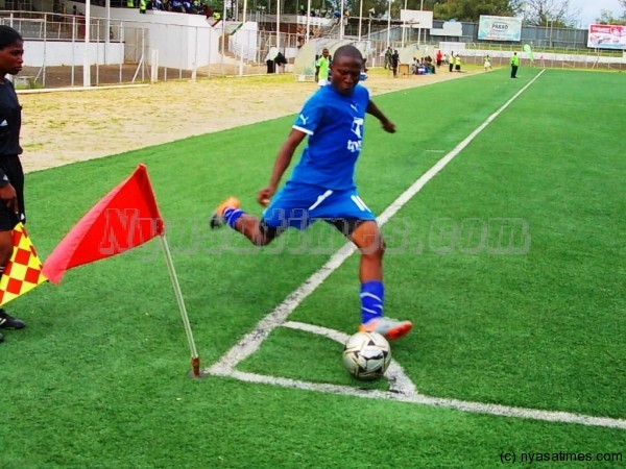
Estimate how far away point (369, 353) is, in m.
4.59
